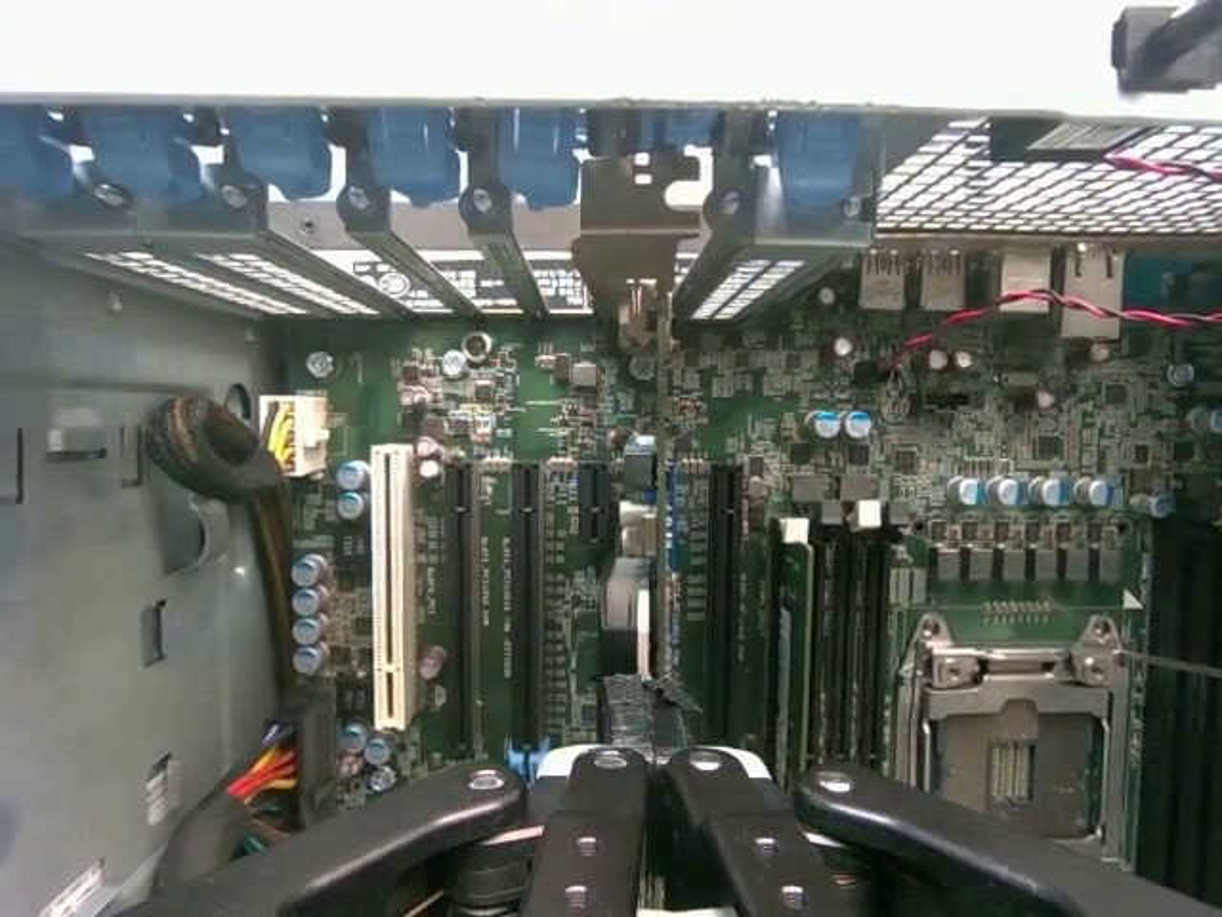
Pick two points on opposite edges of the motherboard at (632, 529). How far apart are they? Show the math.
Real size: about 27.4 cm
Edges: (294, 506), (1149, 566)
Size in pixels = sqrt((1149 - 294)^2 + (566 - 506)^2) = 857 px
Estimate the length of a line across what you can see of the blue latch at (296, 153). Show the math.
Real size: about 1.3 cm
Edges: (237, 153), (331, 153)
Size in pixels = 331 - 237 = 94 px
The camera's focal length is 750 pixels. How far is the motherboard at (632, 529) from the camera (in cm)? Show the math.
Depth = focal length * real size / size in pixels = 750 * 27.4 / 857 = 24.0 cm
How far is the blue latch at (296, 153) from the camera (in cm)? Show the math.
Depth = focal length * real size / size in pixels = 750 * 1.3 / 94 = 10.4 cm
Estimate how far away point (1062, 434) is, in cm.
23.7
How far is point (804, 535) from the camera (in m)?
0.218
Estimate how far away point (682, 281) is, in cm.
17.7
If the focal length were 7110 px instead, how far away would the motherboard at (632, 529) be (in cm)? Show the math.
Depth = focal length * real size / size in pixels = 7110 * 27.4 / 857 = 227.3 cm
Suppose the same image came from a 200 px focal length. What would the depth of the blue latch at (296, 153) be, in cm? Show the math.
Depth = focal length * real size / size in pixels = 200 * 1.3 / 94 = 2.8 cm
